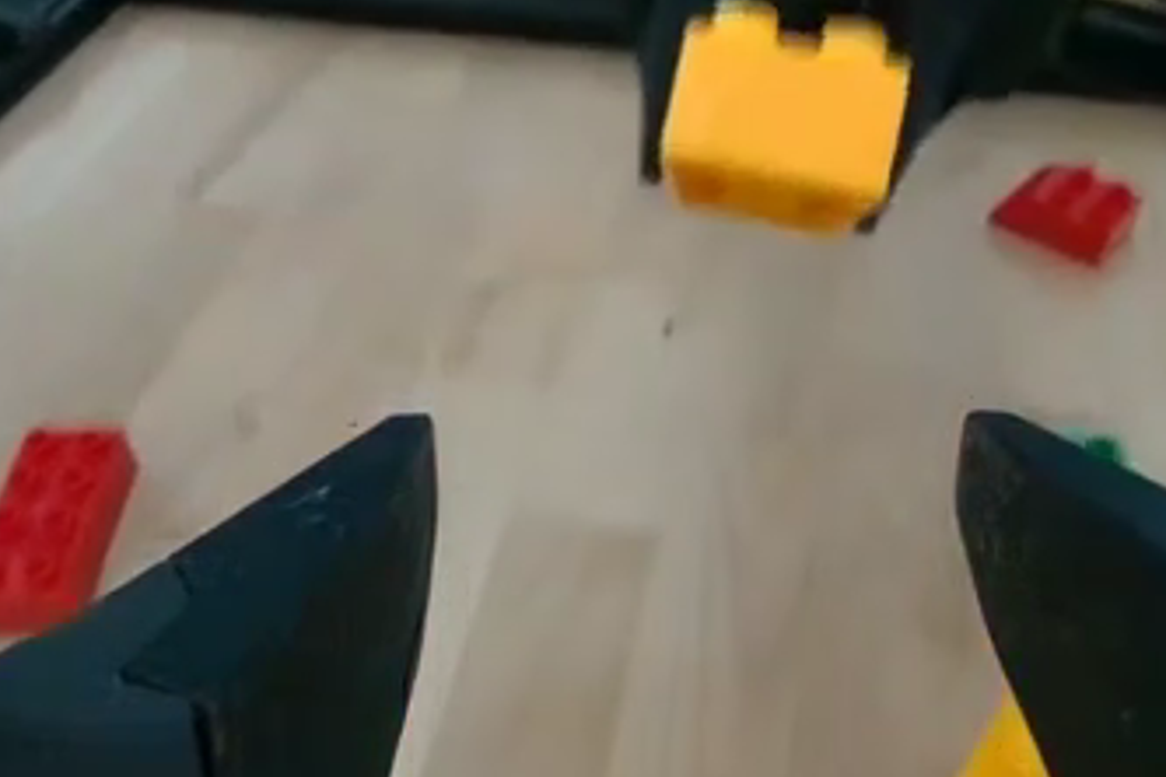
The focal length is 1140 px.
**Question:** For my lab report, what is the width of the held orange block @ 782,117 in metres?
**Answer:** 0.035 meters

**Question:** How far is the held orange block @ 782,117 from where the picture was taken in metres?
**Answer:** 0.174 meters

